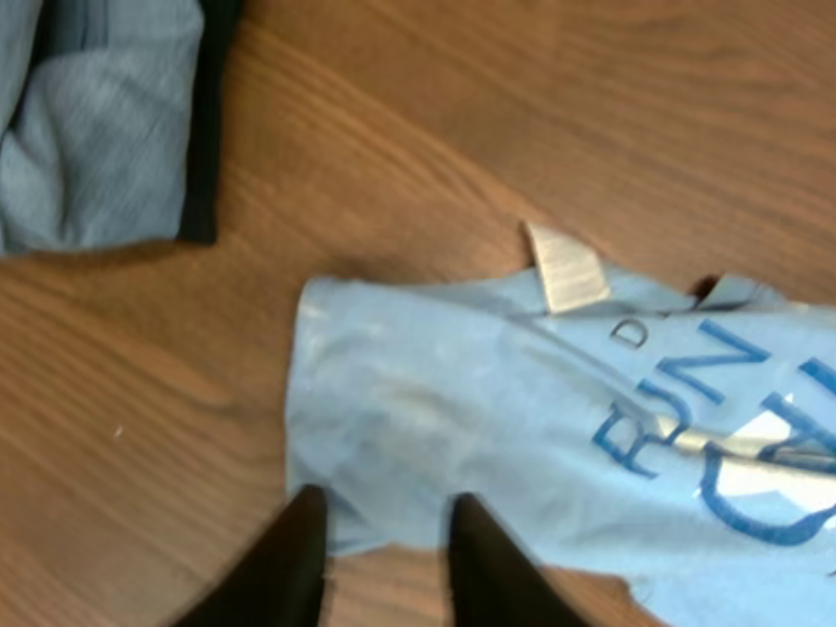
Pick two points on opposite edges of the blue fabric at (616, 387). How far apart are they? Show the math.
Real size ≈ 14.2 cm
Edges: (616, 269), (616, 573)
Size in pixels = 573 - 269 = 304 px
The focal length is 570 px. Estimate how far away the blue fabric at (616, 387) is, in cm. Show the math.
Distance = focal length × real size / size in pixels = 570 × 14.2 / 304 = 26.6 cm
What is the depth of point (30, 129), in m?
0.169
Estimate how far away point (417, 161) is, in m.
0.279
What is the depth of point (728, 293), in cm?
27.0
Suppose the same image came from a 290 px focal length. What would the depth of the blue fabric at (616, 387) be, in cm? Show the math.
Distance = focal length × real size / size in pixels = 290 × 14.2 / 304 = 13.5 cm
